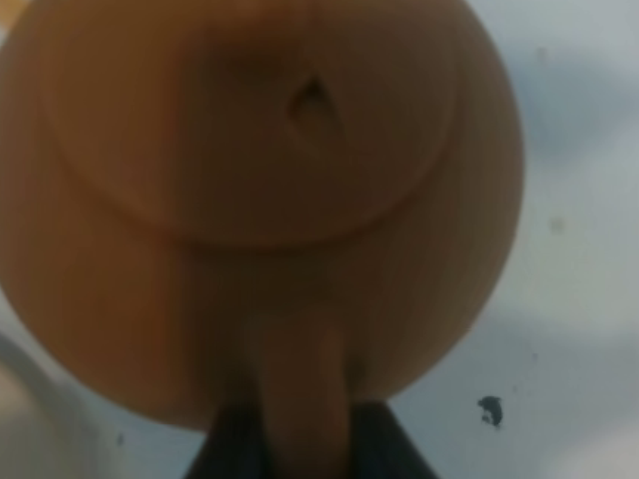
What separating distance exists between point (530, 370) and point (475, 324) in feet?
0.071

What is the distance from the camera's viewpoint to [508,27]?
0.266 metres

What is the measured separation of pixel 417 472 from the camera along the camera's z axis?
0.089 metres

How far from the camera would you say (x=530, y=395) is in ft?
0.842

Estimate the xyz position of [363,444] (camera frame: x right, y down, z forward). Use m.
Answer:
(0.004, 0.021, 0.095)

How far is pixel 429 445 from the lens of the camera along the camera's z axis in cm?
24.1

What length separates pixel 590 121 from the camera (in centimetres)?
27.6

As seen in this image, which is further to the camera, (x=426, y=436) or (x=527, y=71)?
(x=527, y=71)

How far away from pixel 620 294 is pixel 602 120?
0.172 ft

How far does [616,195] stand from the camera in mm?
277

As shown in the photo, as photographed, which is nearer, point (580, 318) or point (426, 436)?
point (426, 436)

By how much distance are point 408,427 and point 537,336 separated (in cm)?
4.9

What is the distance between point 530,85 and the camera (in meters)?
0.266

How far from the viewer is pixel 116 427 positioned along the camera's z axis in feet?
0.681

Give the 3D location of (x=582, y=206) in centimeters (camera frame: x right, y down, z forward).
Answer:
(7.7, -1.0, 27.1)

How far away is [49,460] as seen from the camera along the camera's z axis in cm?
19.9

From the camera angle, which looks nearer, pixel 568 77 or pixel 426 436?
pixel 426 436

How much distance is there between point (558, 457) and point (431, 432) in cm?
4.1

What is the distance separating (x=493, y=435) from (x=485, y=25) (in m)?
0.116

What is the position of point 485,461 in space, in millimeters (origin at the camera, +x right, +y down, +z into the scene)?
(45, 60, 249)
